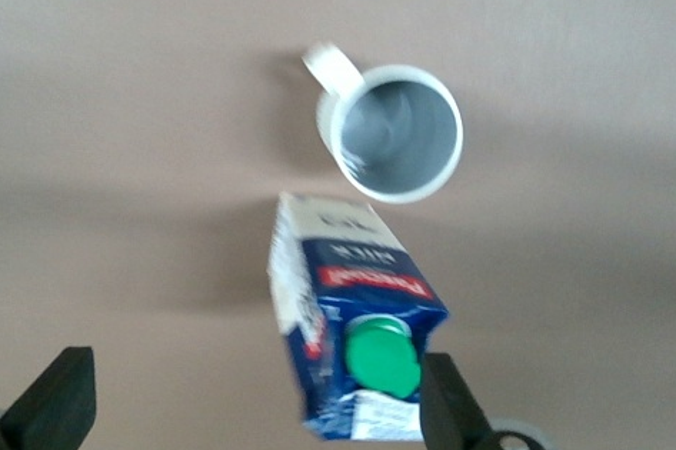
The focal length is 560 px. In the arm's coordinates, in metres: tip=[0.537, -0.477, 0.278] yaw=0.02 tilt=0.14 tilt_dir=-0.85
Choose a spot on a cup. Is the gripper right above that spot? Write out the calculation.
Cup: at (389, 120)
Spot straight below the gripper: (247, 183)
Gap right in the image ≈ 0.115 m
Gap up in the image ≈ 0.048 m
Image right, in the arm's axes = (cos(yaw), sin(yaw)) = (cos(0.02), sin(0.02)) = (1.000, 0.020)
Image up, in the arm's axes = (-sin(yaw), cos(yaw)) = (-0.020, 1.000)
Move = gap right * image right + gap up * image up = 0.115 * (1.000, 0.020) + 0.048 * (-0.020, 1.000) = (0.114, 0.050) m
Target = tip + move = (0.537, -0.477) + (0.114, 0.050) = (0.651, -0.427) m
Length of the move = sqrt(0.114^2 + 0.050^2) = 0.124 m
Lined up (within 0.02 m)? 0.124 >= 0.02, so no
